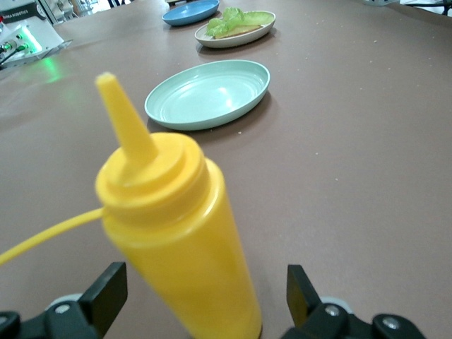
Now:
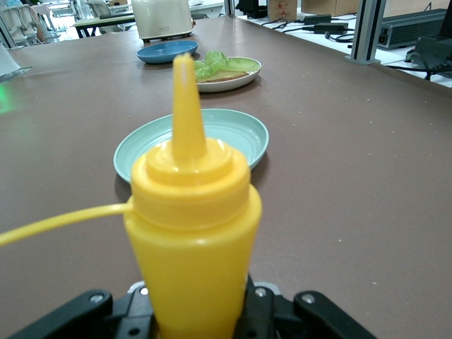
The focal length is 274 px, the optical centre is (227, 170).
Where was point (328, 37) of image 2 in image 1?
out of view
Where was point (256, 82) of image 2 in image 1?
[271, 34]
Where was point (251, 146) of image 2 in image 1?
[256, 89]
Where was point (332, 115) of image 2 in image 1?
[335, 58]
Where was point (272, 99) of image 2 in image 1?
[283, 49]
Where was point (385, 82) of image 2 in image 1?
[398, 21]
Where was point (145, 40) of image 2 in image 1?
[170, 3]
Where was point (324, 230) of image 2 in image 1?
[306, 147]
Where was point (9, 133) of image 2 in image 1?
[64, 96]
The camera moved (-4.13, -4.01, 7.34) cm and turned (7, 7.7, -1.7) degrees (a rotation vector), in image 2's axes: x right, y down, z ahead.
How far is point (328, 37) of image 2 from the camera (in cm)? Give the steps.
Same point in image 1: out of view, so can't triangulate
Estimated depth: about 90.3 cm
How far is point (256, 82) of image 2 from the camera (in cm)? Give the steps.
Same point in image 1: (271, 34)
Lens distortion: small
Without the rotation = (271, 34) rotated by (-7, -7.7, 1.7) degrees = (236, 76)
Parallax in x = 236 - 256 = -20 px
Pixels from centre = 236 - 227 = 9 px
Depth = (focal length * move right - pixels from centre * move ahead) / parallax = (274 * (-4.13) - 9 * 7.34) / (-20) = (-1131.62 - 66.06) / (-20) = -1197.68 / (-20) = 59.9 cm
